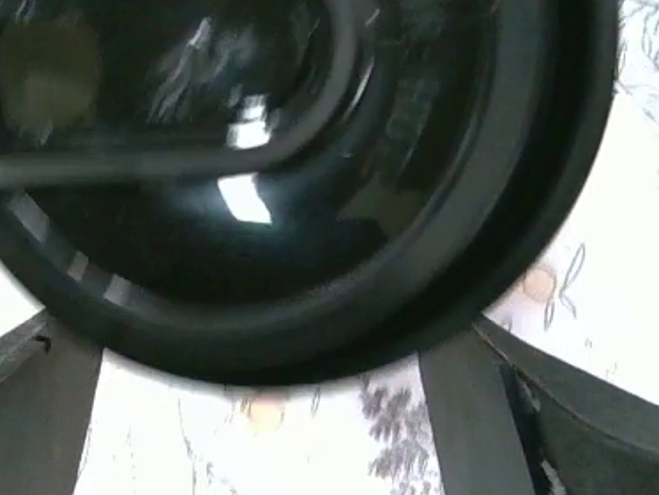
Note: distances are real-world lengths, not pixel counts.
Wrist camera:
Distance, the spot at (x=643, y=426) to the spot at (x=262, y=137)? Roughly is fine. ~53 millimetres
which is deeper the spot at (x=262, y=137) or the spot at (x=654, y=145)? the spot at (x=654, y=145)
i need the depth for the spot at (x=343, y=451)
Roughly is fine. ~191 millimetres
